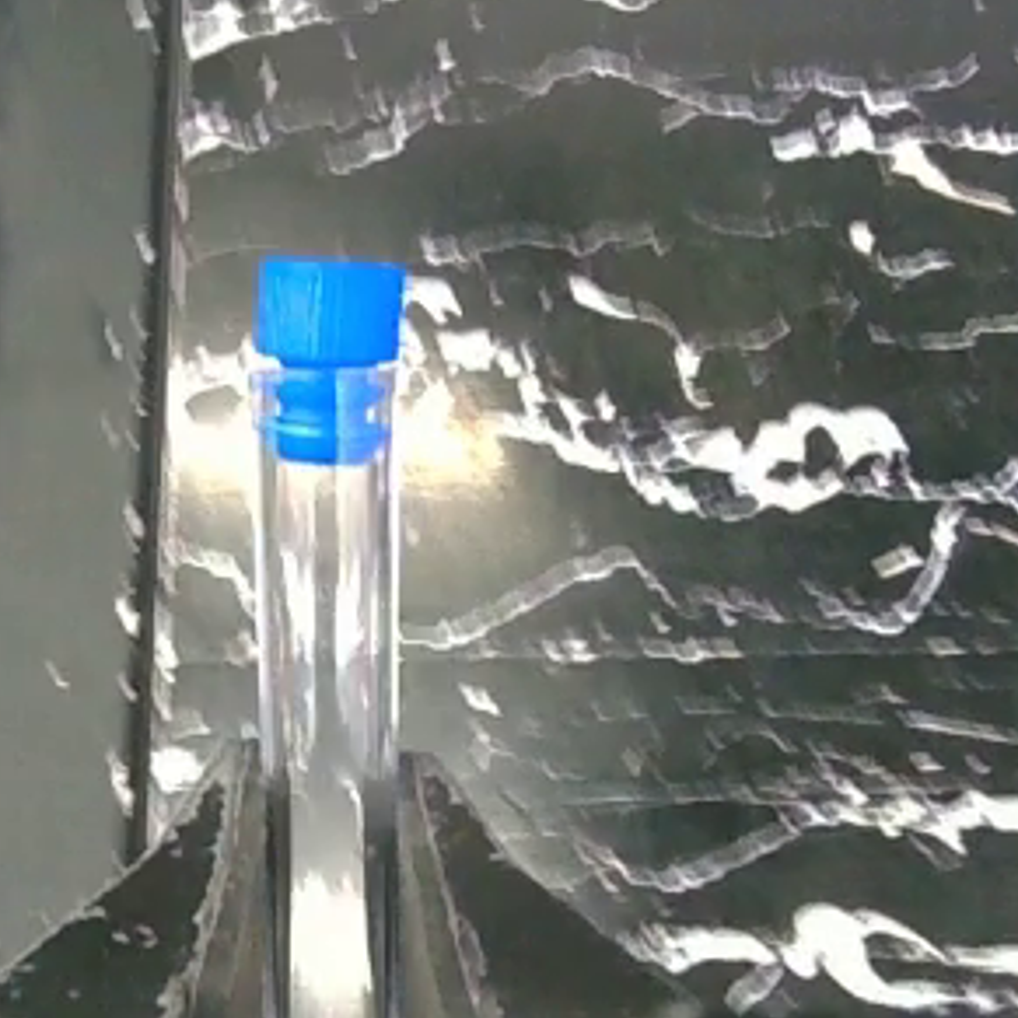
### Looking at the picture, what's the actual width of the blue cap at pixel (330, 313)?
about 10 mm

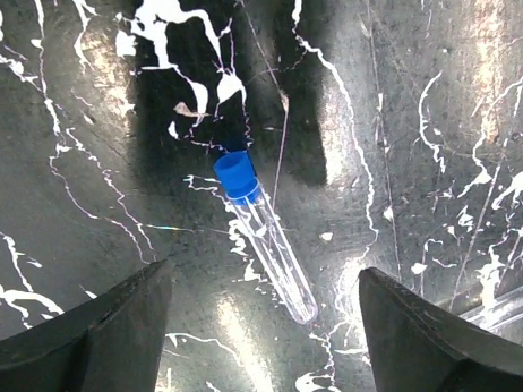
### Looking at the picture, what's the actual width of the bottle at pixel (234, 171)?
about 14 mm

